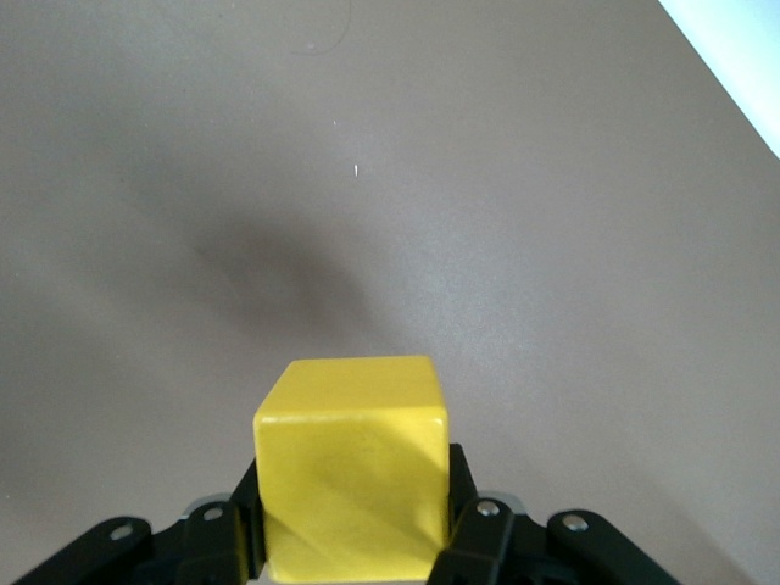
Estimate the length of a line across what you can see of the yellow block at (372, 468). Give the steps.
True span ≈ 4.8 cm
Edges: (259, 473), (448, 466)
Span in pixels = √((448 − 259)² + (473 − 466)²) = 189 px
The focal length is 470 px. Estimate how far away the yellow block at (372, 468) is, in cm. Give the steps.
Depth = focal length × true span / span in pixels = 470 × 4.8 / 189 = 11.9 cm
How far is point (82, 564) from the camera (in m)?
0.095
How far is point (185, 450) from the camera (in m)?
0.294
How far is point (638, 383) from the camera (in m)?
0.310
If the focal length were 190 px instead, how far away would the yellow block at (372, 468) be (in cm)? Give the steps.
Depth = focal length × true span / span in pixels = 190 × 4.8 / 189 = 4.8 cm
